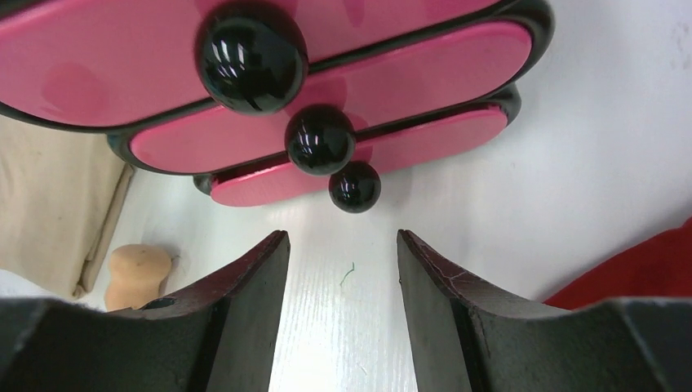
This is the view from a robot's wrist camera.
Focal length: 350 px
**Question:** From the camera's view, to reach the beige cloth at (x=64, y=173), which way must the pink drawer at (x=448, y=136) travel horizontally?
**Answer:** left

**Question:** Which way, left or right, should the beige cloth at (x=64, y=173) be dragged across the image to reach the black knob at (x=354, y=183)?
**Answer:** right

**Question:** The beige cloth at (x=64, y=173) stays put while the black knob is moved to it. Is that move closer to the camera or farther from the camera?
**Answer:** farther

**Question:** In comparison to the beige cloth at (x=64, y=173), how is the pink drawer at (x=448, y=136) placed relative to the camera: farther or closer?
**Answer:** closer

